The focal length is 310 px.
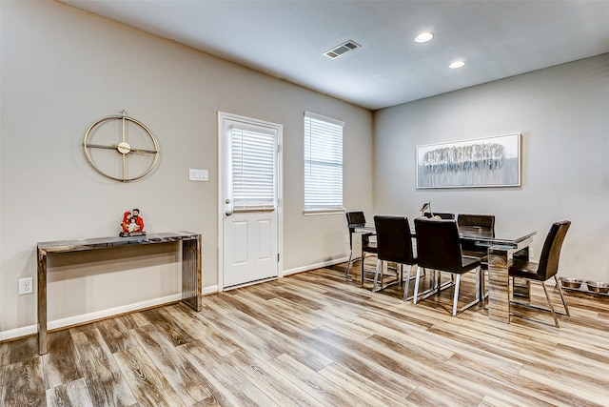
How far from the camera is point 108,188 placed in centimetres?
286

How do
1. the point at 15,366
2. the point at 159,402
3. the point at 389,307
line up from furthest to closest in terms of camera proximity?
the point at 389,307, the point at 15,366, the point at 159,402

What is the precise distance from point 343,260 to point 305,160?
1.83m

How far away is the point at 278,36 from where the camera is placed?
3129mm

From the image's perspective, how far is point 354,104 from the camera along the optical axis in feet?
17.7

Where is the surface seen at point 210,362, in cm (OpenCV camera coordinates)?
(-63, 108, 211)

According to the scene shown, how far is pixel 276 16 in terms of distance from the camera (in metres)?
2.79

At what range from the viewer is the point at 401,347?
2303 mm

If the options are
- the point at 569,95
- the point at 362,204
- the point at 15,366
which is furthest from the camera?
the point at 362,204

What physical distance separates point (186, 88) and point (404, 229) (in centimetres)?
276

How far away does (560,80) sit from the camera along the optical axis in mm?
3818

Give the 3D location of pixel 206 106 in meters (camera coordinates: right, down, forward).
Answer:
(-1.11, -1.09, 3.50)

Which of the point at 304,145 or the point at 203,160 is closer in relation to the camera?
the point at 203,160

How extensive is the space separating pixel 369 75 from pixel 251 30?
1773 mm

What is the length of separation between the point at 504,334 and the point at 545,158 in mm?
2585

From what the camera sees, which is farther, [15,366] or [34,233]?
[34,233]

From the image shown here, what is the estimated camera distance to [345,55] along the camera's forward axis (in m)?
3.56

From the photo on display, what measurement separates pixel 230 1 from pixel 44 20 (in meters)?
1.53

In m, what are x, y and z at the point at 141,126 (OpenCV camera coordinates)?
(-1.59, -0.75, 3.04)

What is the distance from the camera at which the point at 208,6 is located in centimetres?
264

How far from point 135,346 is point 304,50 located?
3.21 meters

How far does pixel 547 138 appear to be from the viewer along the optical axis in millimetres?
3920

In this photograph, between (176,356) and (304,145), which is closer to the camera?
(176,356)
